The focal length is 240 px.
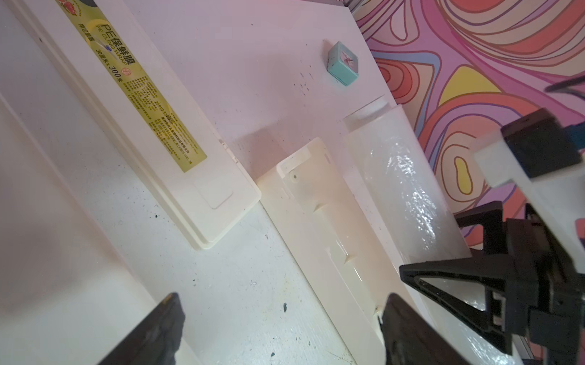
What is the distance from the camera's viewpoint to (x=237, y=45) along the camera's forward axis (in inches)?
13.83

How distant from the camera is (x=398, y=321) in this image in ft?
0.274

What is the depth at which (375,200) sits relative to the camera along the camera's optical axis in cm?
23.2

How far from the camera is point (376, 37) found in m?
0.654

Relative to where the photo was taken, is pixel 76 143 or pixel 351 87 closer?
pixel 76 143

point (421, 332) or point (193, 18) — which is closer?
point (421, 332)

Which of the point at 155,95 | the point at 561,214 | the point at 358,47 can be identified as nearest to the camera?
the point at 561,214

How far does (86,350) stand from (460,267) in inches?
9.75

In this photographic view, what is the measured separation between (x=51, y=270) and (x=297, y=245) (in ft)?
0.741

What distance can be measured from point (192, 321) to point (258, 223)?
115 millimetres

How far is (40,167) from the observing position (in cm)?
12.8

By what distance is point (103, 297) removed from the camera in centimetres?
13.5

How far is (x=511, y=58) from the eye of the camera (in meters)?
0.502

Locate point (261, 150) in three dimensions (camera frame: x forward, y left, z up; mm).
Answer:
(328, 43, 42)

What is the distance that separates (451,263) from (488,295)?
0.029m

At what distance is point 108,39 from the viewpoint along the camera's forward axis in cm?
23.3

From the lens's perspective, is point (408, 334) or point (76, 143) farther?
point (76, 143)

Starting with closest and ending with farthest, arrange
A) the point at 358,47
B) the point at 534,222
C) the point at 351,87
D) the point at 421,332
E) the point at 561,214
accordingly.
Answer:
1. the point at 421,332
2. the point at 561,214
3. the point at 534,222
4. the point at 351,87
5. the point at 358,47

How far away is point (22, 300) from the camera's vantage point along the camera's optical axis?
0.116 metres

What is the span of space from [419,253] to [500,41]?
532 millimetres

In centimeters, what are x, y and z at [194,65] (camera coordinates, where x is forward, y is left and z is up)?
(29.8, 12.7, 14.2)

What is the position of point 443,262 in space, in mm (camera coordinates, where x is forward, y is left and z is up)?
(206, -121, -61)

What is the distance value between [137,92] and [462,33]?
2.134 feet
